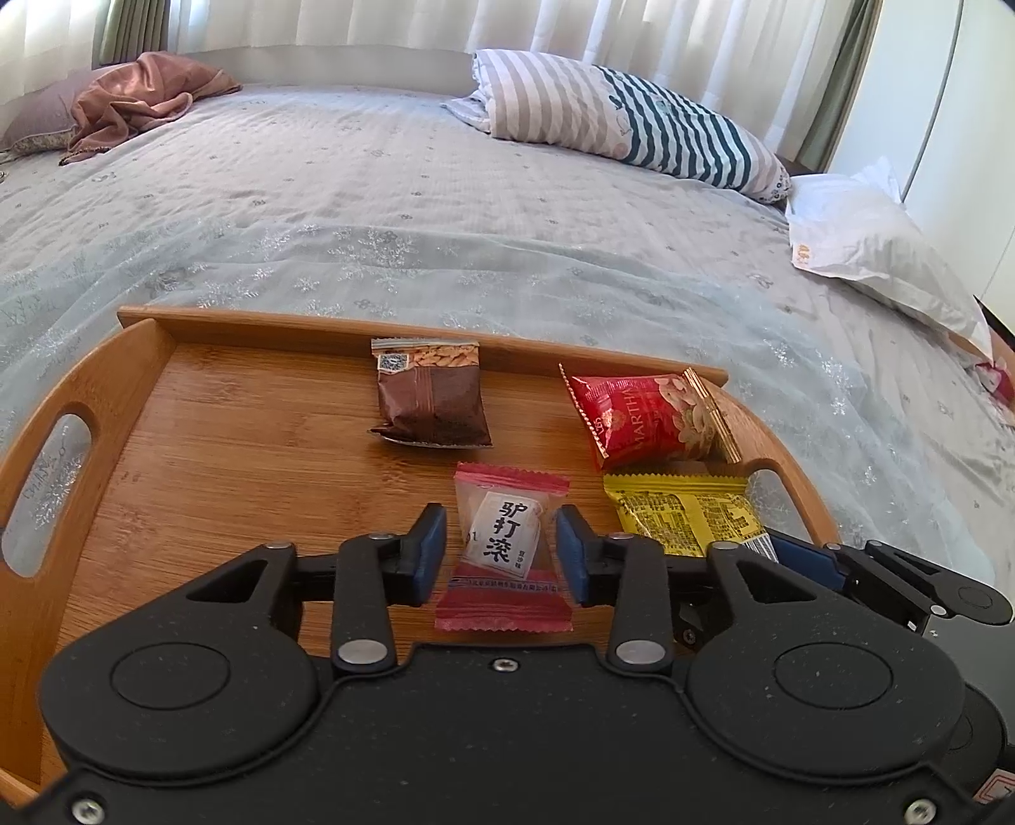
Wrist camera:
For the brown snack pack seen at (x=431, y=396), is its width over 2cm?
Yes.

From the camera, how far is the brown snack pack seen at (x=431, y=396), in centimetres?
21.2

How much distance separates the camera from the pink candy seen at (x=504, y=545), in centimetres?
15.6

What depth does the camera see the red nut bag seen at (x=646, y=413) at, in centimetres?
21.4

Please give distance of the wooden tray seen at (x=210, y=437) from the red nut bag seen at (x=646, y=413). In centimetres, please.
20.0

